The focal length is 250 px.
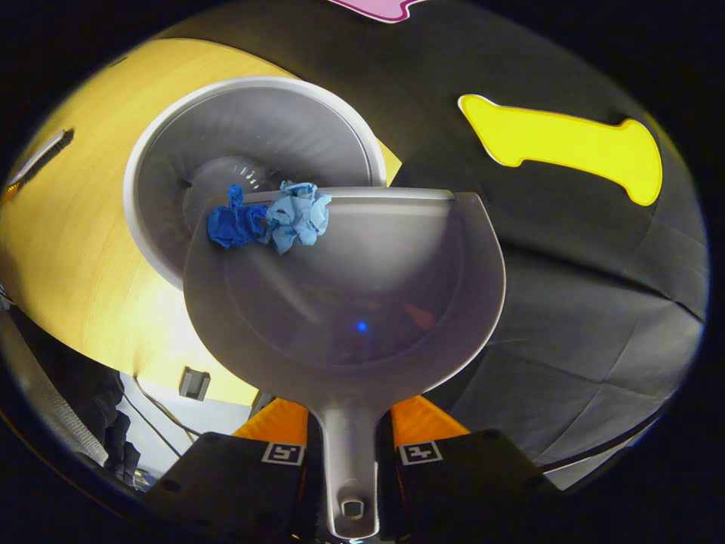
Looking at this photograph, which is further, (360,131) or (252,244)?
(360,131)

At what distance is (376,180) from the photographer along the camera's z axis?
0.795 ft

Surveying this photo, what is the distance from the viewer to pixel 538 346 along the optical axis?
0.40 m

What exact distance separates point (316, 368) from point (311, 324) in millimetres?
33

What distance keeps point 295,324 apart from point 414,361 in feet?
0.27

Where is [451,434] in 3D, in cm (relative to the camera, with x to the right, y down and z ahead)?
(3.9, 7.6, 7.5)

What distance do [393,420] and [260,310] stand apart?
0.367 ft

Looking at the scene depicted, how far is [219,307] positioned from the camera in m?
0.13

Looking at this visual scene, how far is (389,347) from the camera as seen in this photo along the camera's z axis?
15.0 cm

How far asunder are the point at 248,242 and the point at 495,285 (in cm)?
16.5

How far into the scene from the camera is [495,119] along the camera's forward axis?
22.4cm

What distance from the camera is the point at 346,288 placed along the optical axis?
0.16 metres

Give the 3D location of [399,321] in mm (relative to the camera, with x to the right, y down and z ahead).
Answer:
(25, 37, 157)

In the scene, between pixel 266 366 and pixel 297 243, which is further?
pixel 297 243

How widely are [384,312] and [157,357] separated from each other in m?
0.42

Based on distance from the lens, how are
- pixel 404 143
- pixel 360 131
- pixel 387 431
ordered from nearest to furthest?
pixel 387 431, pixel 360 131, pixel 404 143

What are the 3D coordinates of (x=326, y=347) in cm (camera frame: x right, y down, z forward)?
(-2.3, 5.5, 14.9)

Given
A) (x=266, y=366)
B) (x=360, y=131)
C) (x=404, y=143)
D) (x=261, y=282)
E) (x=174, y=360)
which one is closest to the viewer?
(x=266, y=366)

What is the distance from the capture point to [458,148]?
331 millimetres

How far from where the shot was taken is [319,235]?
0.536 ft

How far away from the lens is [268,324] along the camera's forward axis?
147 millimetres

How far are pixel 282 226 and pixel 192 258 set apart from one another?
0.06 metres

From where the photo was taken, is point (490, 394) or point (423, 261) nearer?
point (423, 261)
